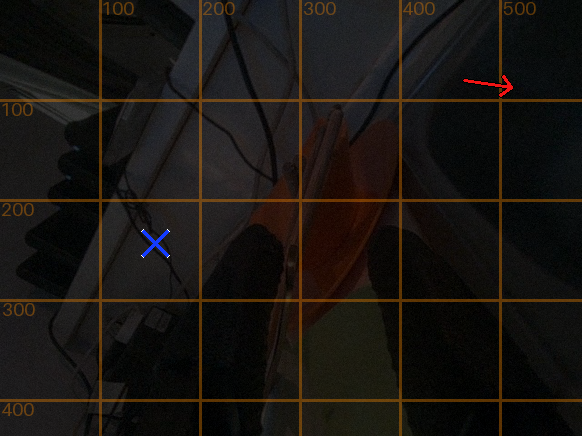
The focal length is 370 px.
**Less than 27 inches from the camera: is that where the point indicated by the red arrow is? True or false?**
true

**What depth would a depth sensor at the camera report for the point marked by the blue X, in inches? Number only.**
22.2

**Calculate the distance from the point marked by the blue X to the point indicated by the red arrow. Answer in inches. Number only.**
19.7

